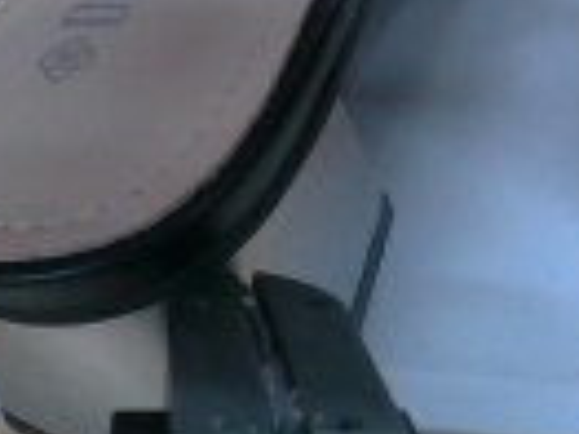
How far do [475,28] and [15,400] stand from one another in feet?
0.348

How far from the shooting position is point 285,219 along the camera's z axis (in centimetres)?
10.9

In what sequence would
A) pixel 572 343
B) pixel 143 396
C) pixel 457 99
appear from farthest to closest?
pixel 457 99, pixel 572 343, pixel 143 396

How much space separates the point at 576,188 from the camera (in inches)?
6.09

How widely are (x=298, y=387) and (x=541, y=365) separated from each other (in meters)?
0.070

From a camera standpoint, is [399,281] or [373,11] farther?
[373,11]

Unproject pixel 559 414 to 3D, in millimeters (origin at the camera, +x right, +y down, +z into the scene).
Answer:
(36, 27, 132)

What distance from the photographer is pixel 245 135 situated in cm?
8.5

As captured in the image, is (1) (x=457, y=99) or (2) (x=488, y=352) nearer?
(2) (x=488, y=352)

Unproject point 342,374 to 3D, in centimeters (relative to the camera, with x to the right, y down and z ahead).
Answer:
(0.4, 1.3, 8.0)

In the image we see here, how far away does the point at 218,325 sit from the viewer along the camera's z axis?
0.087 m

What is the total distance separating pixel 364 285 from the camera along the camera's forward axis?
0.485 feet

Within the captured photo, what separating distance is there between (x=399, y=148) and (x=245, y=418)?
0.098 metres

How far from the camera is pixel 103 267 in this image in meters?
0.079

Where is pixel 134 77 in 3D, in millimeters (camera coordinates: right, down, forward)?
(-15, -13, 92)

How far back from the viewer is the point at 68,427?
0.371 ft

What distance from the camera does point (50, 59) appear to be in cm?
9.6

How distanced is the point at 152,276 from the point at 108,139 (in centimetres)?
1.4

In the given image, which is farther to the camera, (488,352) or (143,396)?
(488,352)

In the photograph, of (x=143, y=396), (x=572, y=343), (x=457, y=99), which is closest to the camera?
(x=143, y=396)

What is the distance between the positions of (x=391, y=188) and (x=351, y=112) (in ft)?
0.061

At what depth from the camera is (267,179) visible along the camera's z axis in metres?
0.087

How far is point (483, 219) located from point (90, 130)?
3.24 inches
